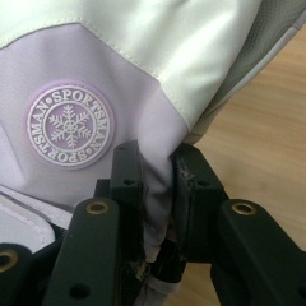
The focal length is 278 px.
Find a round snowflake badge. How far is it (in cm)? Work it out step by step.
Pixel: (72, 125)
Edge pixels: (27, 125), (112, 125)
Apparent span = 112 − 27 = 85 px
Actual span ≈ 2.8 cm
Distance from the camera = focal length × actual span ÷ apparent span = 278 × 2.8 ÷ 85 = 9.2 cm
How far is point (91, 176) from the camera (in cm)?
9.3
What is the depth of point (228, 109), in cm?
29.4
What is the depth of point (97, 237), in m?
0.059
